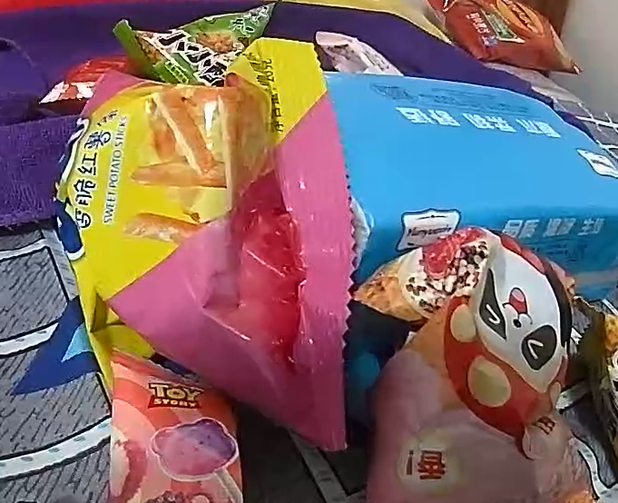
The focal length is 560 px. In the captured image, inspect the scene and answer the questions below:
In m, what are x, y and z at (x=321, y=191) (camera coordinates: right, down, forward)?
(0.003, -0.013, 0.120)

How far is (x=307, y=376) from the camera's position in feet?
0.347

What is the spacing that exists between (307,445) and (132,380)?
0.168 feet

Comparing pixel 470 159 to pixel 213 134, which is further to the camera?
pixel 470 159

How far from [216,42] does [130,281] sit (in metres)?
0.181

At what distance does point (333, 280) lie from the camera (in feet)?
0.359

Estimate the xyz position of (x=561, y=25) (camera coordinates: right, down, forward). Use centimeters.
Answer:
(36.8, -32.4, 68.0)

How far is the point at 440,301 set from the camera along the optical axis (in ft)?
0.387

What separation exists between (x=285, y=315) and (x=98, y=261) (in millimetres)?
37

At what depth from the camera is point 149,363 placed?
0.371 feet

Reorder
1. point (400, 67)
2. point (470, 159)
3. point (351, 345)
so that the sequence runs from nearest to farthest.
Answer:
point (351, 345) → point (470, 159) → point (400, 67)

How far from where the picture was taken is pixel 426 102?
184 millimetres

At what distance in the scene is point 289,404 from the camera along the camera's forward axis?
106 millimetres

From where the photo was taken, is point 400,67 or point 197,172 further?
point 400,67

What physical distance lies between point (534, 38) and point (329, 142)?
575mm

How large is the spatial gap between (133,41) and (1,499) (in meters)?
0.202

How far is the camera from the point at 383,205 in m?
0.133

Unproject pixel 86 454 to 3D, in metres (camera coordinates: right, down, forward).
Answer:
(-0.052, 0.048, 0.118)

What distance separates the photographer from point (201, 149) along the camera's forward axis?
10.2 centimetres

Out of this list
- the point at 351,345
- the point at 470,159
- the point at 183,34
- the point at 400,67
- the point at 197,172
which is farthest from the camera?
the point at 400,67

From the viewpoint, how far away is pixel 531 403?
109mm

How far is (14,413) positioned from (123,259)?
2.35 inches
